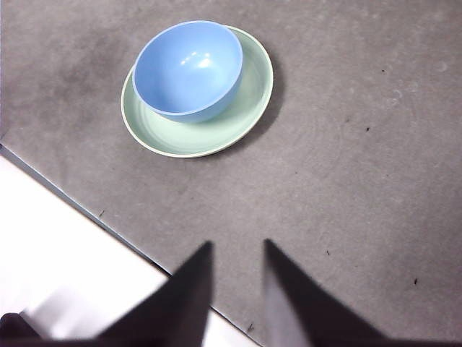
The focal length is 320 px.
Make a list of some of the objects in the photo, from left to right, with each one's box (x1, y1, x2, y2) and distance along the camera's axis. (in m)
light green plate: [121, 27, 273, 158]; 0.424 m
blue bowl: [133, 21, 243, 123]; 0.435 m

